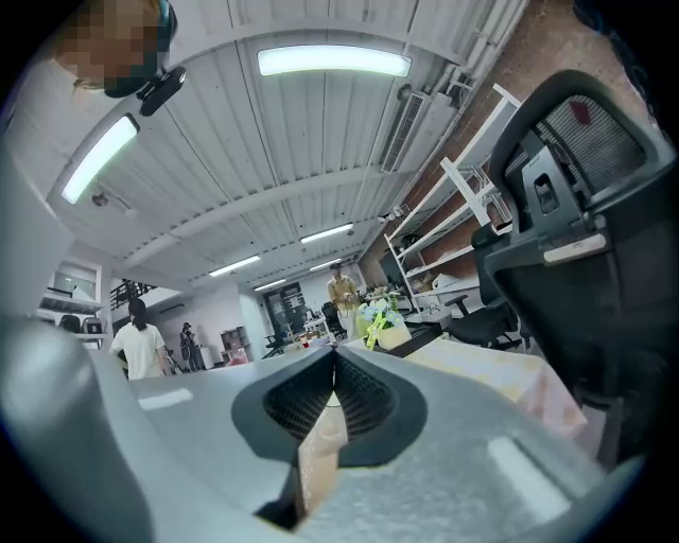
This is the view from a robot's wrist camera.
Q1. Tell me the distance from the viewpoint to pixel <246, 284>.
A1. The depth is 500.3 centimeters.

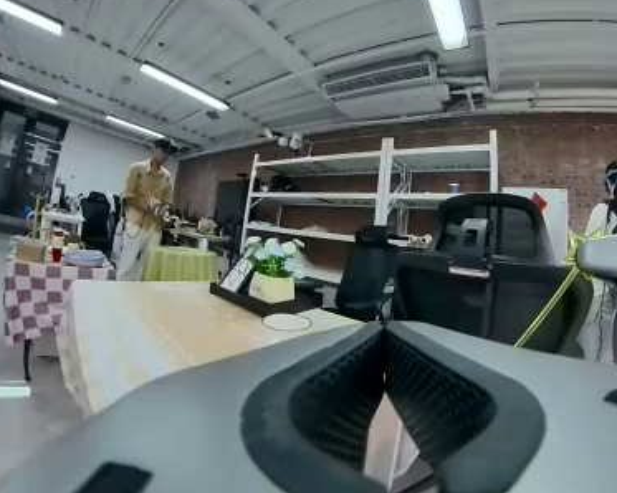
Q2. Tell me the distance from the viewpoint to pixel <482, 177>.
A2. The depth is 201.2 centimeters.

